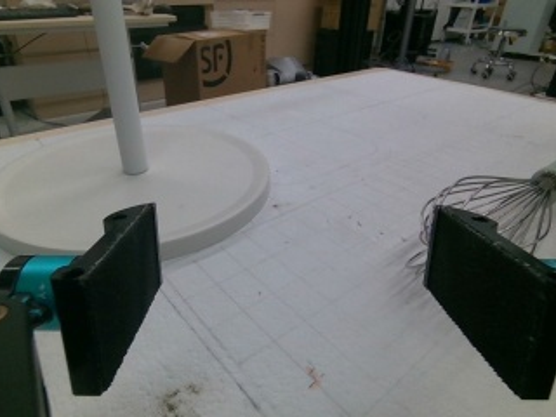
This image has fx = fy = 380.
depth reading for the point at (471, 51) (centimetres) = 481.4
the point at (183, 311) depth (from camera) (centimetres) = 17.6
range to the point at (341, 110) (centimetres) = 47.7
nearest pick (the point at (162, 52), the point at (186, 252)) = point at (186, 252)
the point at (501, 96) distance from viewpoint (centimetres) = 57.9
